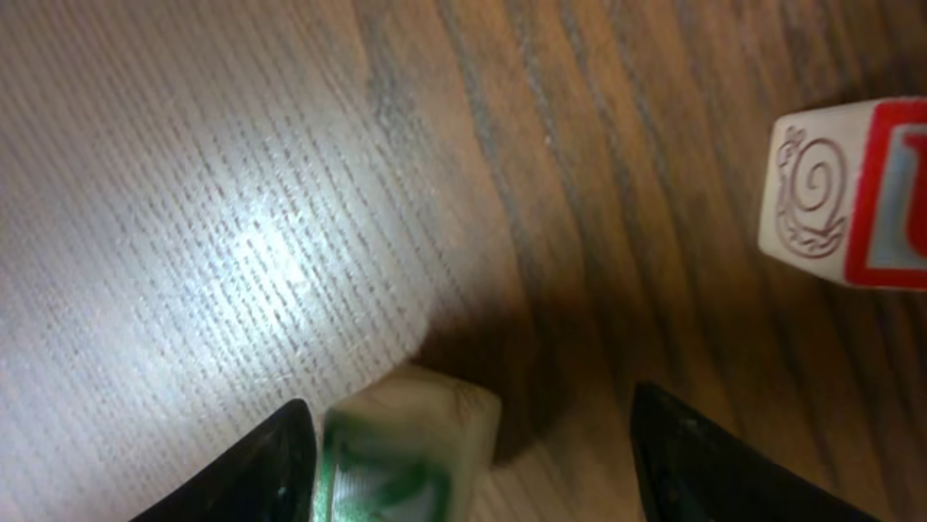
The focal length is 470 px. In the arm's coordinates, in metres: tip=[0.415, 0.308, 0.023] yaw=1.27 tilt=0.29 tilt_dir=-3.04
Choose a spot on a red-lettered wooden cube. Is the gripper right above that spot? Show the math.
Red-lettered wooden cube: pixel (845, 196)
Where the gripper would land: (457, 431)
Error right in the image ≈ 0.064 m
Error up in the image ≈ 0.048 m
Image right, in the arm's axes = (cos(yaw), sin(yaw)) = (cos(1.27), sin(1.27)) = (0.296, 0.955)
Image up, in the arm's axes = (-sin(yaw), cos(yaw)) = (-0.955, 0.296)
Move = error right * image right + error up * image up = 0.064 * (0.296, 0.955) + 0.048 * (-0.955, 0.296) = (-0.027, 0.075) m
Target = tip + move = (0.415, 0.308) + (-0.027, 0.075) = (0.388, 0.383) m
Length of the move = sqrt((-0.027)^2 + 0.075^2) = 0.080 m
Lined up (within 0.02 m)? 0.080 >= 0.02, so no
